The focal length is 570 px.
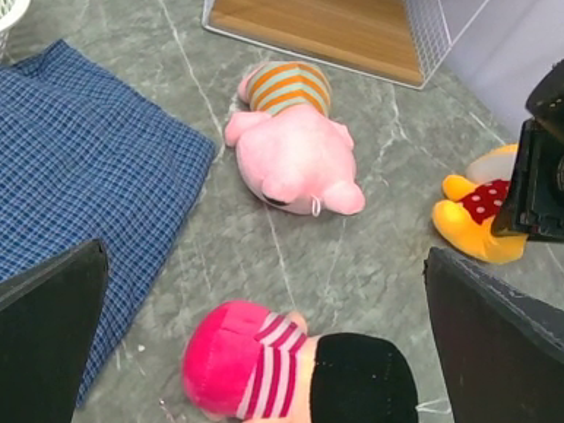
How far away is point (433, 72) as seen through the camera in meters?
0.732

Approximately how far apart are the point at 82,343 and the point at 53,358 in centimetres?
1.6

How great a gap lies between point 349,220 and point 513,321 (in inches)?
19.64

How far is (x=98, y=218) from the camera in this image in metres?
0.448

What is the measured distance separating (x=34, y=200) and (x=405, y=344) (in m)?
0.344

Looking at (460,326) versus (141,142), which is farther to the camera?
(141,142)

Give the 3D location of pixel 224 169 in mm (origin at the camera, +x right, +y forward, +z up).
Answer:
(-57, 569, 42)

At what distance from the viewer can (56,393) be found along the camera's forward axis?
0.396ft

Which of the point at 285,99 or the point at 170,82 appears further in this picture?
the point at 170,82

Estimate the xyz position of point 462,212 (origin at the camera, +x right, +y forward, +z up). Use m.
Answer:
(0.189, 0.598, -0.001)

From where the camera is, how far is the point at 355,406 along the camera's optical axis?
1.279ft

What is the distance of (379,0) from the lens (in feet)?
2.715

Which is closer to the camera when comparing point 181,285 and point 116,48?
point 181,285

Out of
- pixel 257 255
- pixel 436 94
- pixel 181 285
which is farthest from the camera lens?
pixel 436 94

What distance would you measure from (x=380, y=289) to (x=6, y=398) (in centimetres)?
48.2

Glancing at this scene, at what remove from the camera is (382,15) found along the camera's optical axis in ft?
2.646

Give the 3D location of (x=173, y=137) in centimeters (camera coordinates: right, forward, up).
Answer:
(-10.3, 53.9, 7.0)

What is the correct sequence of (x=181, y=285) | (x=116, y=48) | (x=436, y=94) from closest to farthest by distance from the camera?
1. (x=181, y=285)
2. (x=116, y=48)
3. (x=436, y=94)

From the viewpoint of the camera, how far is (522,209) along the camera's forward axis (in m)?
0.481

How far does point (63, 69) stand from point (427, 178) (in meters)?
0.413

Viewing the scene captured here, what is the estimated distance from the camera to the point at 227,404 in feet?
1.312

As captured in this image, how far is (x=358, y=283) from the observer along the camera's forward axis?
1.813ft

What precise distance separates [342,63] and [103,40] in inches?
11.64
